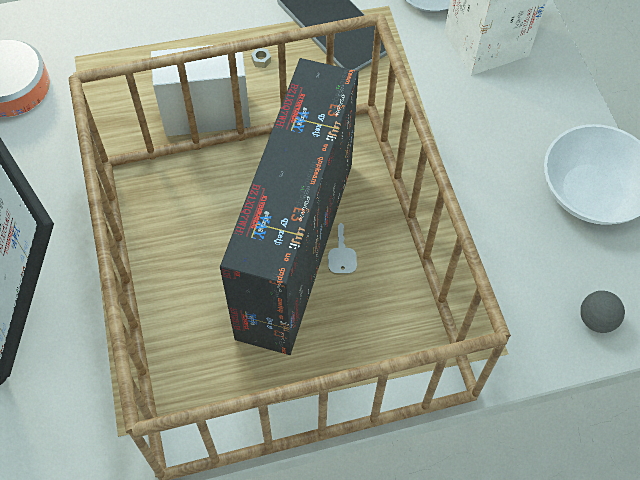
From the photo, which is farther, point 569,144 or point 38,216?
point 569,144

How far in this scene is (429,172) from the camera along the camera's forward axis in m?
0.915

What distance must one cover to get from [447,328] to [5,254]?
15.67 inches

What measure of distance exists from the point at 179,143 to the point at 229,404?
361mm

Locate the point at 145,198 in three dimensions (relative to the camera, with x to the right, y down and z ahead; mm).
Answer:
(-179, -43, 897)

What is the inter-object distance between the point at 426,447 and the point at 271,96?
0.755 metres

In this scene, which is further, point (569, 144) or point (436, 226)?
point (569, 144)

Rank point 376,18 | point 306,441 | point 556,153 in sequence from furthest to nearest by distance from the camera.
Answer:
1. point 556,153
2. point 376,18
3. point 306,441

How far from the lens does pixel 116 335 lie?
66.5 centimetres

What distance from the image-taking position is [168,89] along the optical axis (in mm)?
865

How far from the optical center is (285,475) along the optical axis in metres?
1.446

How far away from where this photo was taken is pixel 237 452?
2.498 ft

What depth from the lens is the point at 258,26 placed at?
3.308 feet

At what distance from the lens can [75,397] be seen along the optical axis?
797 mm

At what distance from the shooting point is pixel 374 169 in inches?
36.08

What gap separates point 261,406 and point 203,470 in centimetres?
14.1

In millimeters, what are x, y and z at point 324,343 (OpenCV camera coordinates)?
(4, 97, 824)
